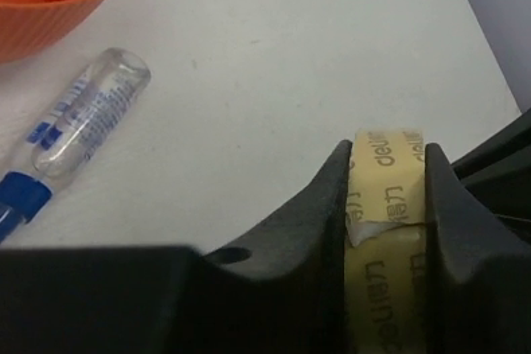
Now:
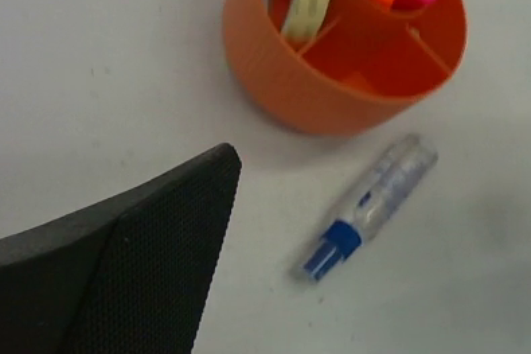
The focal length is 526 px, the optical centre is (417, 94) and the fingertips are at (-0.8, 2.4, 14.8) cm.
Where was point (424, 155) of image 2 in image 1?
[130, 71]
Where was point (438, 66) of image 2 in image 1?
out of view
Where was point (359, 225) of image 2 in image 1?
[44, 174]
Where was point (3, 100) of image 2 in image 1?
out of view
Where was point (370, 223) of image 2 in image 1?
[59, 168]
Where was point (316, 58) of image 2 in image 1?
out of view
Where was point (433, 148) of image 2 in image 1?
[142, 63]
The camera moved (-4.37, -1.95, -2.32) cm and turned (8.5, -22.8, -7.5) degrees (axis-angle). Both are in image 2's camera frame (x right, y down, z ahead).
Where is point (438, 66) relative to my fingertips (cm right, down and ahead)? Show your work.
Match in image 1: out of view, so can't triangulate
Depth by eye ≈ 32.5 cm
Right of the camera = (x − centre x) × depth ÷ focal length = (438 − 417) × 32.5 ÷ 526 = 1.3 cm
Down from the camera = (y − centre y) × depth ÷ focal length = (66 − 94) × 32.5 ÷ 526 = -1.7 cm
From the fingertips = (right, down, depth) − fingertips = (1.3, -1.7, 32.5) − (-0.8, 2.4, 14.8) = (2.1, -4.1, 17.7) cm
Between the fingers? no
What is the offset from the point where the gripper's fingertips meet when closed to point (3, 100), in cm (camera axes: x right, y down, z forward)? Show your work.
Match in image 1: out of view, so can't triangulate
Depth by eye ≈ 26.9 cm
Right of the camera ≈ -21.5 cm
Down from the camera ≈ 0.3 cm
From the fingertips = (right, down, depth) − fingertips = (-21.5, 0.3, 26.9) − (-0.8, 2.4, 14.8) = (-20.7, -2.1, 12.1) cm
Between the fingers? no
